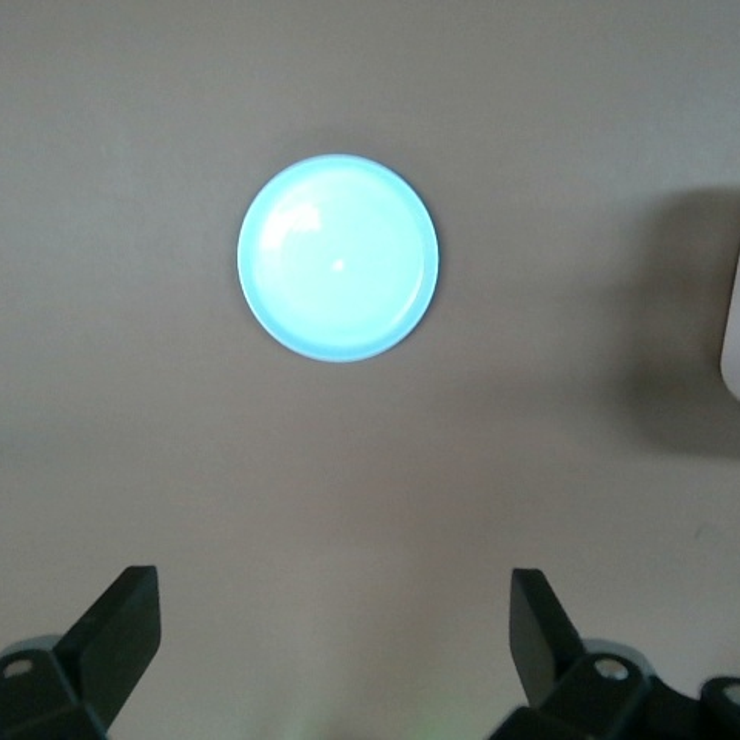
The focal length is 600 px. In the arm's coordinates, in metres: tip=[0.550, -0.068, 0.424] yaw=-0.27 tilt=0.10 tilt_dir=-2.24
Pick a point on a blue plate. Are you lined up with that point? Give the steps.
Blue plate: at (338, 250)
Where the gripper would land: (378, 360)
Offset right in the image ≈ -0.035 m
Offset up in the image ≈ 0.105 m
Image right, in the arm's axes = (cos(yaw), sin(yaw)) = (cos(-0.27), sin(-0.27)) = (0.964, -0.267)
Image up, in the arm's axes = (-sin(yaw), cos(yaw)) = (0.267, 0.964)
Move = offset right · image right + offset up · image up = -0.035 · (0.964, -0.267) + 0.105 · (0.267, 0.964) = (-0.006, 0.111) m
Target = tip + move = (0.550, -0.068) + (-0.006, 0.111) = (0.544, 0.043) m
Length of the move = √((-0.006)² + 0.111²) = 0.111 m
Lined up (within 0.02 m)? 0.111 ≥ 0.02, so no
